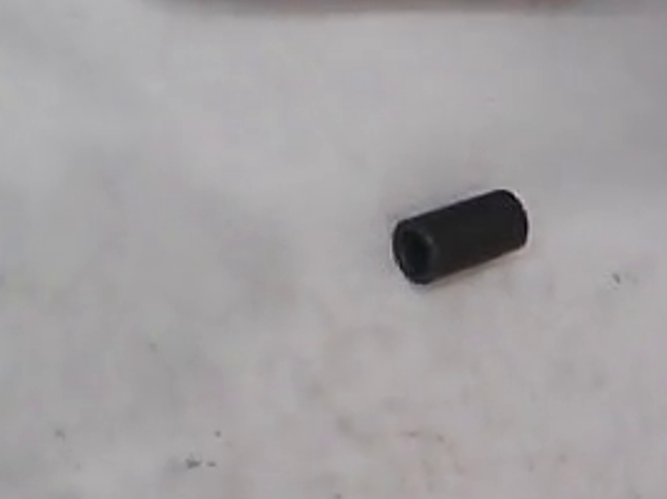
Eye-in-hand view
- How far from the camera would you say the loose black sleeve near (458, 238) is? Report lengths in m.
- 0.308m
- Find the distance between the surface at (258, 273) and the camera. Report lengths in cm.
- 29.3cm
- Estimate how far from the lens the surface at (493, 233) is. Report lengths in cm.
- 31.4cm
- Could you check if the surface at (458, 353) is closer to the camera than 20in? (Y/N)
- Y
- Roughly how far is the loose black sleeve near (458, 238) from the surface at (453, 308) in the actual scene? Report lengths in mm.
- 20mm
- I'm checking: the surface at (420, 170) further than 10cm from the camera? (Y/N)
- Y
